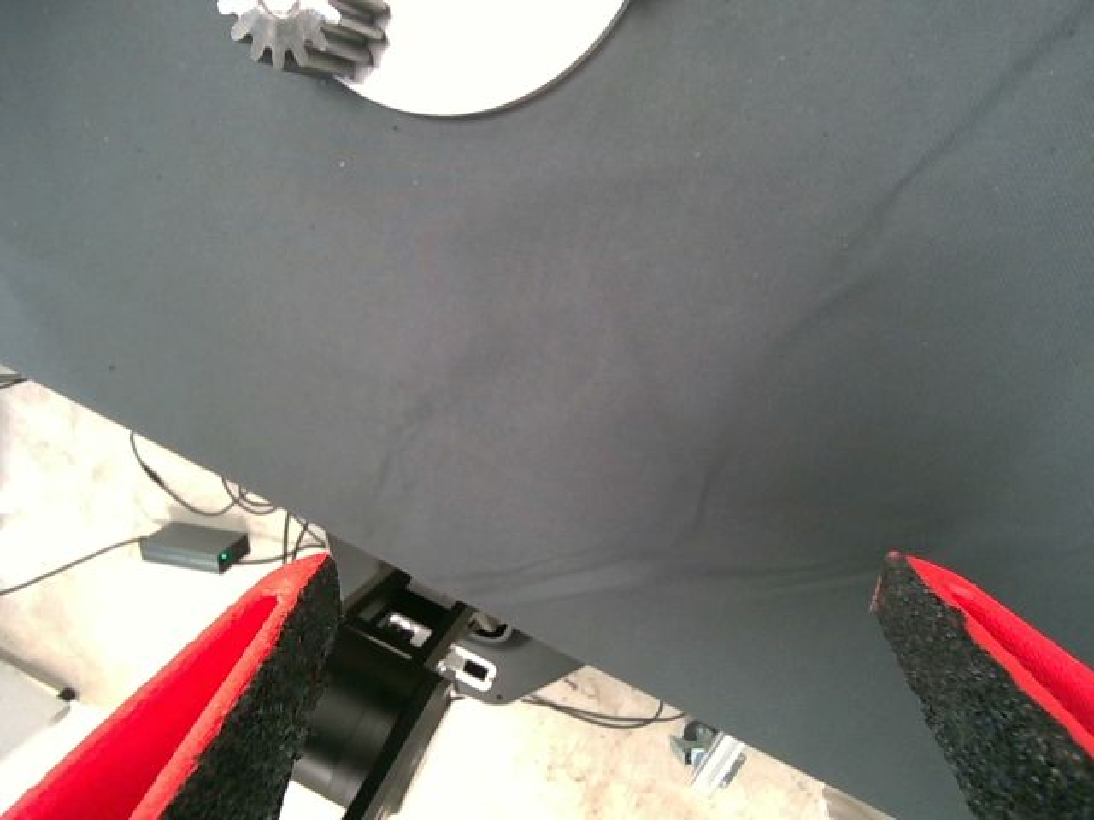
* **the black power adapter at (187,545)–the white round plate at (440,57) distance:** 58.2 in.
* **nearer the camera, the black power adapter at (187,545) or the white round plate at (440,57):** The white round plate.
